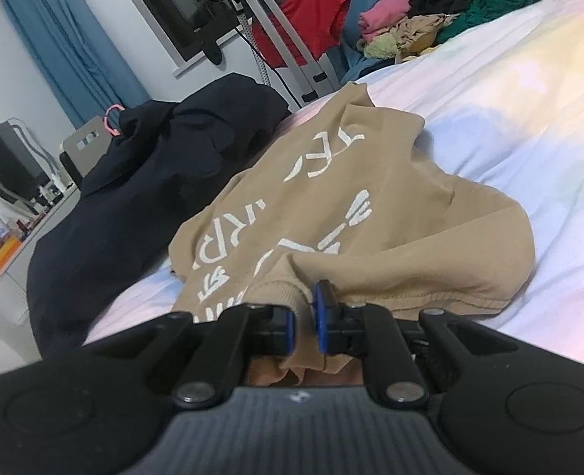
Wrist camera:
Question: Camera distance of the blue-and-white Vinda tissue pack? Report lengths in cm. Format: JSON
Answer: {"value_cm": null}

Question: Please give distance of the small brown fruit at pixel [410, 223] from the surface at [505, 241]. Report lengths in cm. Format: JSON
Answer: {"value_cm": null}

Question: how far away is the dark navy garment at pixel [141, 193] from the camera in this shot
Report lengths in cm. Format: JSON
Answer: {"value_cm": 47.3}

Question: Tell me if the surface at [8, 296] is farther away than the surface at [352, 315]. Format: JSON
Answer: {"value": true}

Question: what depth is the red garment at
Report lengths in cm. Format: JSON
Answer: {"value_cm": 110.5}

